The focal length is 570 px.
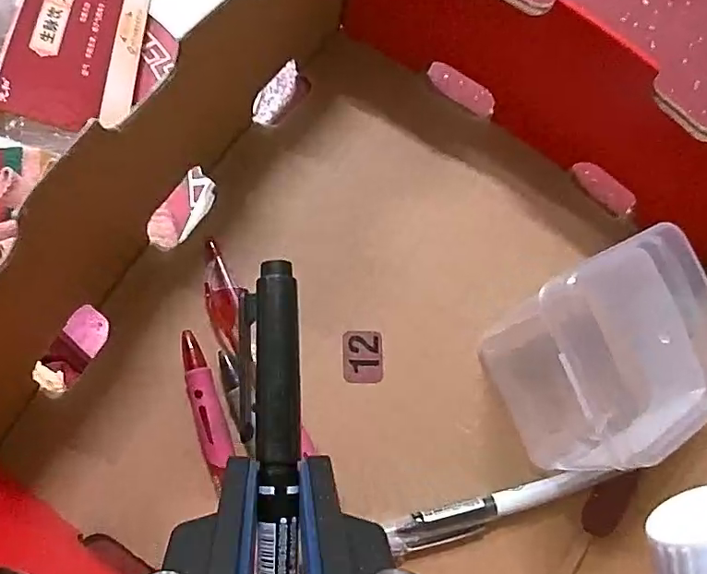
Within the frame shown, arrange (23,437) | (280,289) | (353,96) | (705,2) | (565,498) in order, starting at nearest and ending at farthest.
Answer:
(280,289) < (23,437) < (565,498) < (353,96) < (705,2)

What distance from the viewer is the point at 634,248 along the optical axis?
0.570 ft

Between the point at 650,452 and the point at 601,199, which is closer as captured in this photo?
the point at 650,452

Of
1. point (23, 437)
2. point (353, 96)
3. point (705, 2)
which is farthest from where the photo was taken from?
point (705, 2)

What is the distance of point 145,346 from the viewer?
21.1 cm

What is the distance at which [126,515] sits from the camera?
0.188 metres

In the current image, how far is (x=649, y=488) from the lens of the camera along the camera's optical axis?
8.05 inches

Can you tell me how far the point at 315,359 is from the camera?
8.68 inches

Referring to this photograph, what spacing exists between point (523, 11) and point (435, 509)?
20.7 cm

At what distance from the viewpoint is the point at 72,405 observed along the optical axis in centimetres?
19.8

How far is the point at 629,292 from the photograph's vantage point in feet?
0.549

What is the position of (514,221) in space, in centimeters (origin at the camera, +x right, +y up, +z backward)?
(7.6, 3.1, -25.8)

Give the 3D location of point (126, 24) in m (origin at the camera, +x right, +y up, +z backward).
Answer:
(-0.200, 0.249, -0.457)

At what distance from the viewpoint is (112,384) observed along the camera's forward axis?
0.204 meters

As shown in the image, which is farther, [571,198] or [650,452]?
[571,198]

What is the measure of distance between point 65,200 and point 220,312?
0.079 metres

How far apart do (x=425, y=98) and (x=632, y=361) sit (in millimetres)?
170

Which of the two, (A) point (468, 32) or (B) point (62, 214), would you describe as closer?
(B) point (62, 214)

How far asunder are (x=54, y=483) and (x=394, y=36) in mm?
256

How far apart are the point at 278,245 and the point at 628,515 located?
0.616 feet

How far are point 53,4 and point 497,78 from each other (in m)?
0.389

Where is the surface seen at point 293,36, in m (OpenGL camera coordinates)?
(-0.024, 0.113, -0.238)

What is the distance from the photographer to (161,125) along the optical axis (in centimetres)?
18.3
